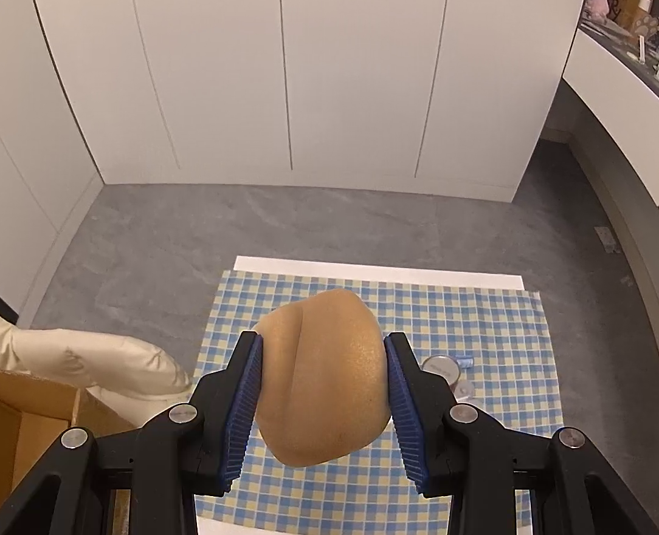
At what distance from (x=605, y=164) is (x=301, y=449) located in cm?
199.1

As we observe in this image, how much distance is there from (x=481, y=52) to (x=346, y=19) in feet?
1.381

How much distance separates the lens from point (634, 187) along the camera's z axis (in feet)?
4.007

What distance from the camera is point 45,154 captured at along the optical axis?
1057mm

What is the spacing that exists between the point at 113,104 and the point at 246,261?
39.54 inches

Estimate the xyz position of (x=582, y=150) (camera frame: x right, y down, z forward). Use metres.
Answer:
(1.376, -0.616, 1.621)

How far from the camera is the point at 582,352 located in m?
1.041

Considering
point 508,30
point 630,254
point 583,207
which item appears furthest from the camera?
point 583,207

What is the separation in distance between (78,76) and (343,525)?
154.7 centimetres

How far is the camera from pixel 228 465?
6.8 centimetres

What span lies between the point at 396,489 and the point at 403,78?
1.087 metres

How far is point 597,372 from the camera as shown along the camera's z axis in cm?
99.5

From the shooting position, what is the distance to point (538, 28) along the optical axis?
0.830 m

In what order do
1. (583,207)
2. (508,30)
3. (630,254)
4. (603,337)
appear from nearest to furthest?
(508,30) < (603,337) < (630,254) < (583,207)

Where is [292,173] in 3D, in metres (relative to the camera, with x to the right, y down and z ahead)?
(-0.141, -0.359, 1.407)

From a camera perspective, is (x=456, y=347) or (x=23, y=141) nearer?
(x=456, y=347)

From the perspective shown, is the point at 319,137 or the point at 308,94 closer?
the point at 308,94

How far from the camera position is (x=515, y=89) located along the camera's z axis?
3.352ft

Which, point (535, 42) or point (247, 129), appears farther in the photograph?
point (247, 129)

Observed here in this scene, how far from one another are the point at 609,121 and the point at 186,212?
1.471 metres

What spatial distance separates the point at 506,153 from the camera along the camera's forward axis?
48.72 inches

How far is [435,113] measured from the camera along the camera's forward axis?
1.141 metres

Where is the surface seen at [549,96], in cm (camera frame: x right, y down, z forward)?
(75.4, -57.0, 101.8)
